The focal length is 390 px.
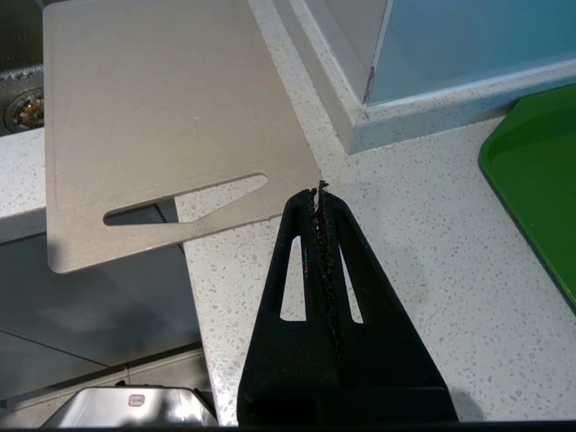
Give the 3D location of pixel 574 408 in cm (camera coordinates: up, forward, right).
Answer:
(-13.3, 27.0, 19.8)

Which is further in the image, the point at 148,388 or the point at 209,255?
the point at 148,388

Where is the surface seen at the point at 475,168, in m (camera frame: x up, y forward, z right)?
(0.043, 0.360, 0.172)

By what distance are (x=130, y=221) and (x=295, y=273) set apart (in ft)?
0.512

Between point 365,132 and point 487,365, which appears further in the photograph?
point 365,132

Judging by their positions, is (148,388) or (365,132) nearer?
(365,132)

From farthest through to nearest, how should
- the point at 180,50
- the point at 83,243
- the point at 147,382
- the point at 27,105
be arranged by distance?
1. the point at 147,382
2. the point at 27,105
3. the point at 180,50
4. the point at 83,243

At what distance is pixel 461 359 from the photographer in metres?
0.285

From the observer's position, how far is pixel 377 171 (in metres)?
0.358

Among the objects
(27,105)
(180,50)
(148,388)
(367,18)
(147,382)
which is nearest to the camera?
(367,18)

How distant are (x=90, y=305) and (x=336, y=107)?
0.467 metres

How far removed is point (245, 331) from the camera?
29.2 centimetres

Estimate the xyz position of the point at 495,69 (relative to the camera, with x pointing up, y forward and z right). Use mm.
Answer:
(129, 343, 182)

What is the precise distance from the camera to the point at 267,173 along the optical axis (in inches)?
13.89

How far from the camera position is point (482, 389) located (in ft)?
0.904

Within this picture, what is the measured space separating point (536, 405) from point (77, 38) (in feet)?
1.845

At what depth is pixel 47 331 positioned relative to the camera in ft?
2.046

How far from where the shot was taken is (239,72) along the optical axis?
40.7cm

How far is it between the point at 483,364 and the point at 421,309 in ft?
0.184

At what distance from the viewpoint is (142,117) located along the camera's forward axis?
0.385 m

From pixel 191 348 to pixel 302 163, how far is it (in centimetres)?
85.8

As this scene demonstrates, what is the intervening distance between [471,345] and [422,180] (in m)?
0.144

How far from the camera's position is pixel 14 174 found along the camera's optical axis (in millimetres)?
364
